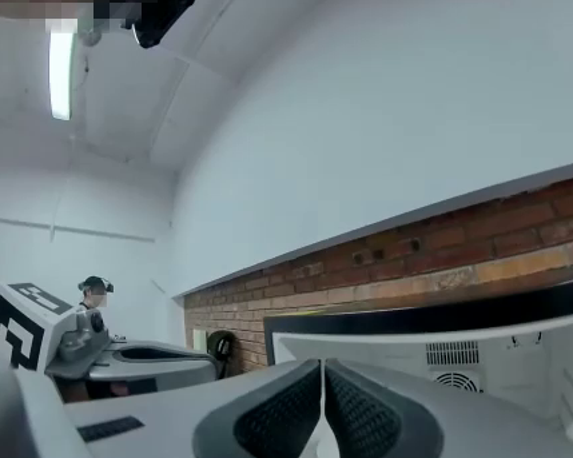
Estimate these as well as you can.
how far away is the spot at pixel (441, 166) from the camera in this shot

About 14.1 inches.

What's the distance from my viewpoint to the spot at pixel (229, 118)?

About 60.2 inches.

Identify the one closer to the camera: the spot at pixel (179, 116) or the spot at pixel (325, 128).

The spot at pixel (325, 128).

Find the distance between the spot at pixel (485, 358) and the spot at pixel (325, 128).

About 29.3 inches.

Guess how far the spot at pixel (182, 289) is from the lens.

About 67.9 inches.

I'm trying to figure out if the spot at pixel (406, 234) or the spot at pixel (485, 358) is closer to the camera. Which?

The spot at pixel (485, 358).

